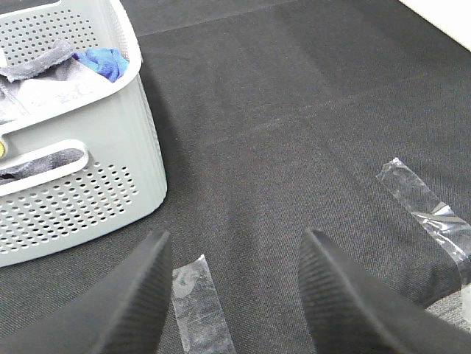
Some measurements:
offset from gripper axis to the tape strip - 4 cm left; 20 cm down
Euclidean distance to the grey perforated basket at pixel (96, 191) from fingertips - 28 cm
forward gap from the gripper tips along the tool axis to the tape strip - 20 cm
